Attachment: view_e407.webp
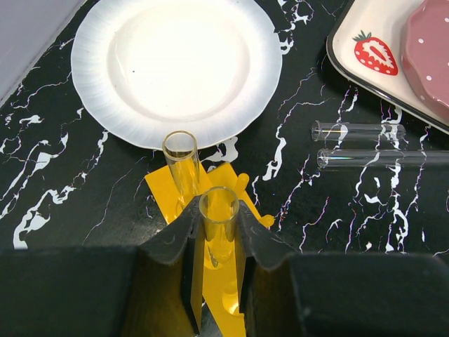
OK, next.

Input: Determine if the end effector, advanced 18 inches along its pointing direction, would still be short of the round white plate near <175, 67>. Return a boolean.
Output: False
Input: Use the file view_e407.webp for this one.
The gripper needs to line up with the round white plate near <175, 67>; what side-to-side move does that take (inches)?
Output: Left 2.1 inches.
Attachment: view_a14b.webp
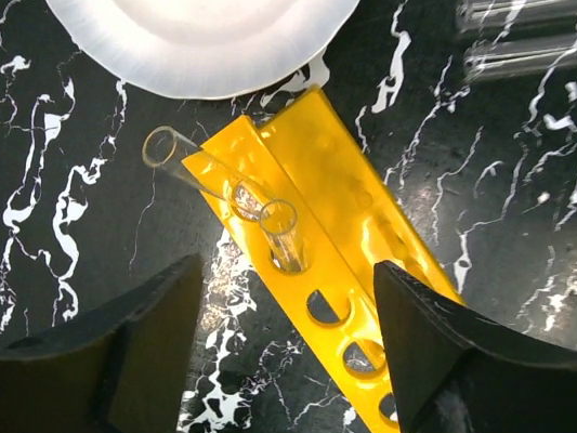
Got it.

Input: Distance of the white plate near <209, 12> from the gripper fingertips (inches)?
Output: 7.6 inches.
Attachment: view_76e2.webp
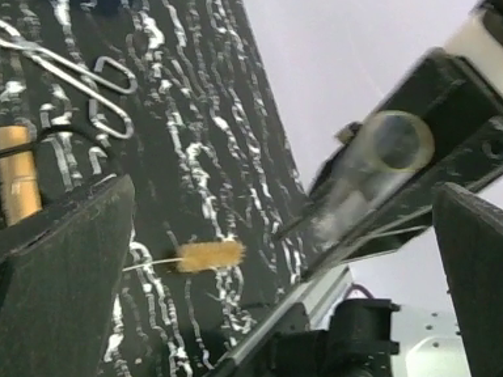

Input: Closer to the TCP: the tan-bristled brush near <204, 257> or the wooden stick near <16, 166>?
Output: The wooden stick.
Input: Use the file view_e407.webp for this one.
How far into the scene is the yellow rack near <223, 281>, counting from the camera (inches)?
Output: 6.6 inches.
